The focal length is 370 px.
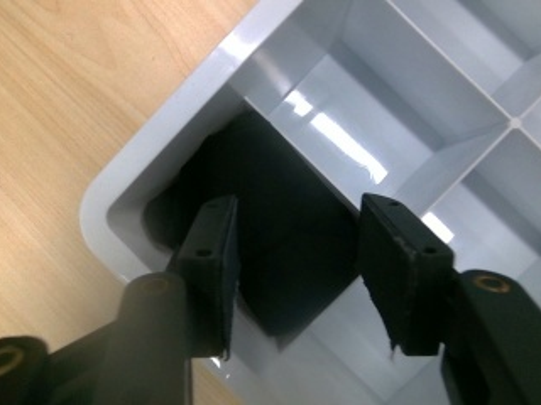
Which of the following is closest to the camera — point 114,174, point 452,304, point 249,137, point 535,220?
point 452,304

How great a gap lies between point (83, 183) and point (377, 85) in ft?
0.518

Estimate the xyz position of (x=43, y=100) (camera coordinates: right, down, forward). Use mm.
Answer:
(-119, -53, 189)

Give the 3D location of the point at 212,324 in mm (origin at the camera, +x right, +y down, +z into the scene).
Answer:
(-12, 25, 73)

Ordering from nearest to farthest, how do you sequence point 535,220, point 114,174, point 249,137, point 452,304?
point 452,304
point 114,174
point 249,137
point 535,220

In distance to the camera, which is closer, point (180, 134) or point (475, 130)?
point (180, 134)

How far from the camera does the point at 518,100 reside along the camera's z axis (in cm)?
14.1

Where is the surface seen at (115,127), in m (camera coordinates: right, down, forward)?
(-0.080, -0.039, 0.188)

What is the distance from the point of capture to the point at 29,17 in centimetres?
18.7

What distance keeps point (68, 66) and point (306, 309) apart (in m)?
0.169

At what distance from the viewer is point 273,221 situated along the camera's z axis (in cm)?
13.0

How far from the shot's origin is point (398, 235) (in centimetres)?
7.9

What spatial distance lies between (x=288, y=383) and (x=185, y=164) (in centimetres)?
8.2

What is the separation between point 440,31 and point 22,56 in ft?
0.694

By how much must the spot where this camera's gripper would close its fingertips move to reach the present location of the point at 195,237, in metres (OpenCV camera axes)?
(-0.024, 0.001, -0.033)

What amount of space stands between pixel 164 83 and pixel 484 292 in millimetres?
170

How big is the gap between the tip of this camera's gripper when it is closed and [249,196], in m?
0.024

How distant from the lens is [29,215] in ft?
0.633

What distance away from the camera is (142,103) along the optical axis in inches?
7.36

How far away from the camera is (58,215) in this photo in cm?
19.2

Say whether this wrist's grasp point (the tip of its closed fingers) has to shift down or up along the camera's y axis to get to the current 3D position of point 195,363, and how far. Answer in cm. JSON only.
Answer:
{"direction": "down", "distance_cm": 7.9}

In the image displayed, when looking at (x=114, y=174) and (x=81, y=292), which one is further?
(x=81, y=292)

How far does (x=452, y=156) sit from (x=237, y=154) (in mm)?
91

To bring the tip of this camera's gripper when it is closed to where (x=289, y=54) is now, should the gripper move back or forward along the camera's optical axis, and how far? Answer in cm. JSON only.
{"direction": "forward", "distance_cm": 2.1}

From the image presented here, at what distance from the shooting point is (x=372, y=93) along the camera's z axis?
0.180 meters

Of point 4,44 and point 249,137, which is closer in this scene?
point 249,137

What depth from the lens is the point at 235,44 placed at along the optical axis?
0.338 feet
